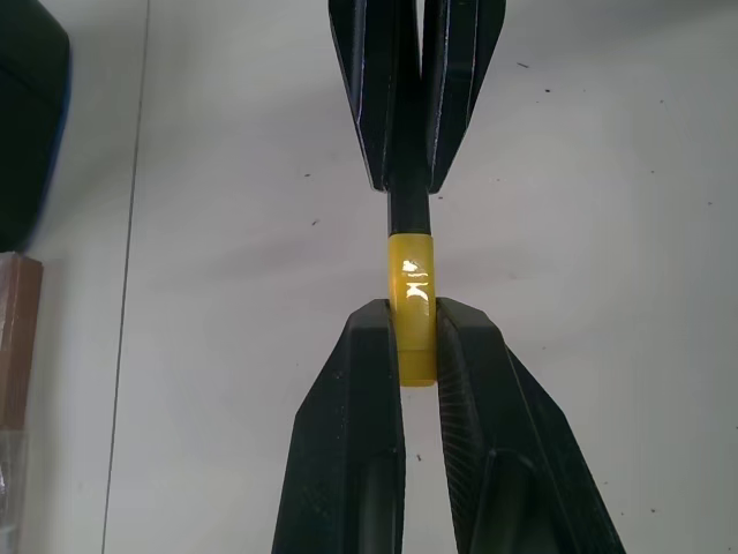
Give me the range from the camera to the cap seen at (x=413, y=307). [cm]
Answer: 9.6 cm
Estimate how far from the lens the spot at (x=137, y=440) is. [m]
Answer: 0.204 m
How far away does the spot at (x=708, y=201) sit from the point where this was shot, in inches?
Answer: 6.8 in
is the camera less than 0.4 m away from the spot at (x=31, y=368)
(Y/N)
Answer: Y
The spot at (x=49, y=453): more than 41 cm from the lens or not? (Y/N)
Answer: N
